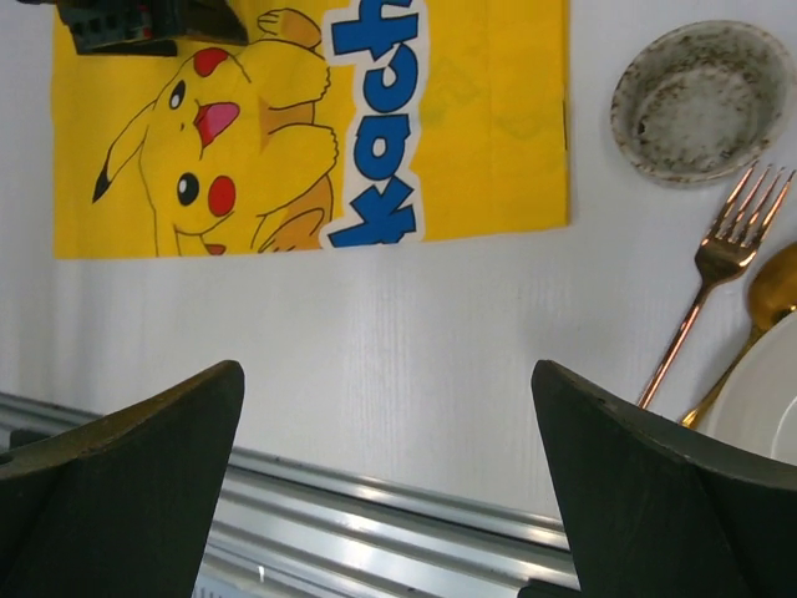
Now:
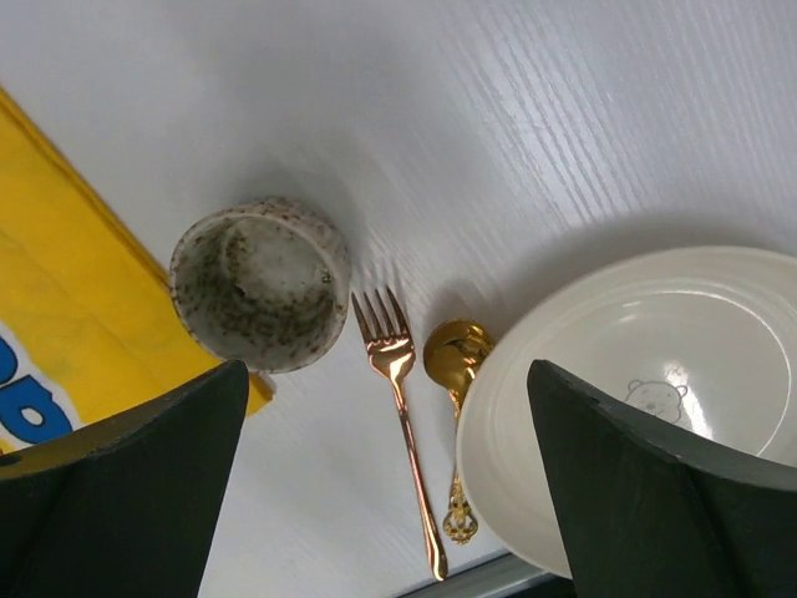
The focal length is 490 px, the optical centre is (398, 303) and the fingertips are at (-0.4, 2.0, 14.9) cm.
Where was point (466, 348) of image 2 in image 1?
out of view
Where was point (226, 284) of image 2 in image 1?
[635, 117]
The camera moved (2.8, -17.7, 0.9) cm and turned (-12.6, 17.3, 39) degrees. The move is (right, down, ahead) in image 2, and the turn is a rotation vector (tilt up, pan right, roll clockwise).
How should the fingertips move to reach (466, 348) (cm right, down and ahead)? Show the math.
In image 1: out of view, so can't triangulate
Depth ≈ 22.1 cm
Right of the camera = (x - centre x) · depth / focal length = (466 - 398) · 22.1 / 490 = 3.1 cm
Down from the camera = (y - centre y) · depth / focal length = (348 - 303) · 22.1 / 490 = 2.0 cm
From the fingertips = (right, down, depth) - fingertips = (3.1, 2.0, 22.1) - (-0.4, 2.0, 14.9) = (3.5, 0.0, 7.2) cm
Would the fingertips close on that exact spot? no
